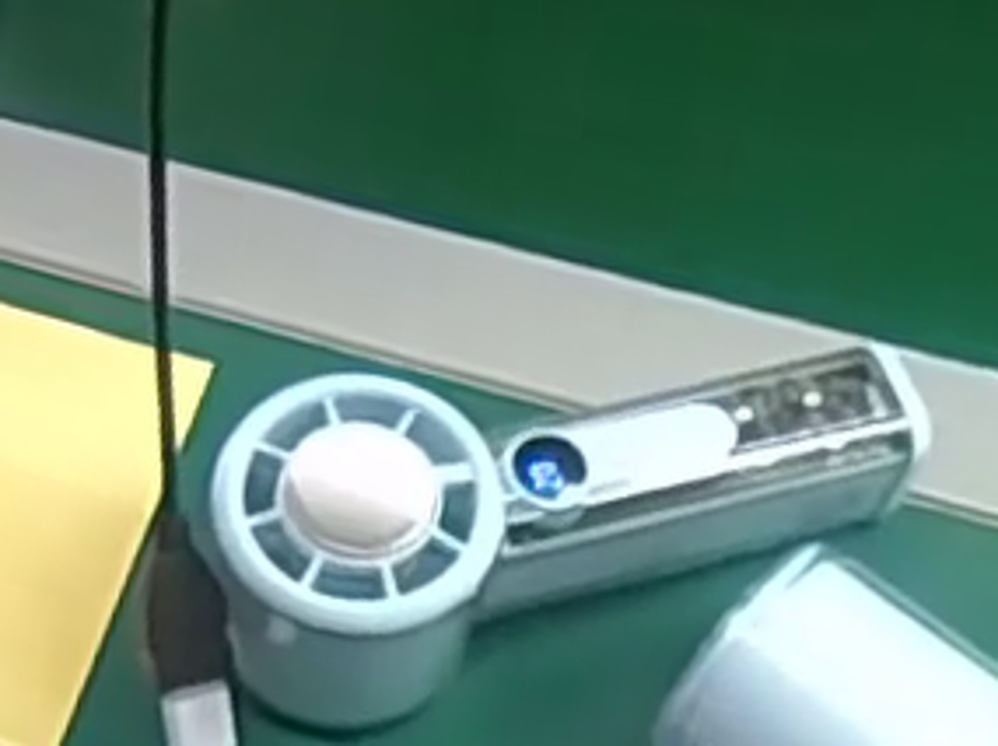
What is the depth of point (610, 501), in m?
0.401
